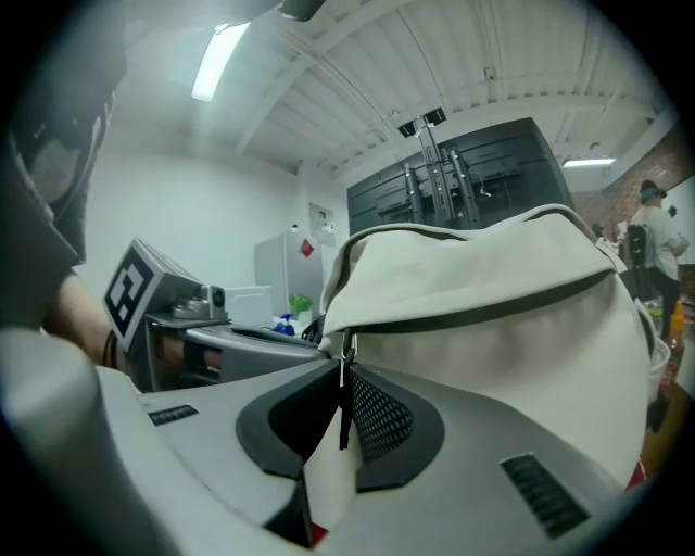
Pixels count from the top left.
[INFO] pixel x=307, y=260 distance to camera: 1.63 m
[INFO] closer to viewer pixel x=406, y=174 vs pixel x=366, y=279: pixel x=366, y=279
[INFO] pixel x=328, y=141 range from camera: 1.89 m
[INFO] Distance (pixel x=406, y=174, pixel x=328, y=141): 1.96 m
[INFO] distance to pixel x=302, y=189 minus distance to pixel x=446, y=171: 1.60 m
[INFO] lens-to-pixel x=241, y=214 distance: 1.64 m
